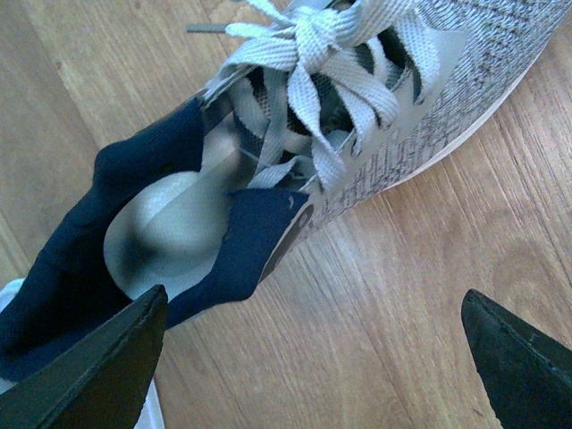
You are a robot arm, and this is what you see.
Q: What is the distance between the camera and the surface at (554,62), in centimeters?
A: ~16.5 cm
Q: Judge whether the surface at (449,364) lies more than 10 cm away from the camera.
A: yes
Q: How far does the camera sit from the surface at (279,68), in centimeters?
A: ~9.3 cm
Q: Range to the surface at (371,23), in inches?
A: ~3.7 in
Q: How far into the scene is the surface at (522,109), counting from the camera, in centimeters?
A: ~17.2 cm
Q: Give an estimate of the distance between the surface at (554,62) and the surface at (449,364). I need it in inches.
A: ~6.5 in
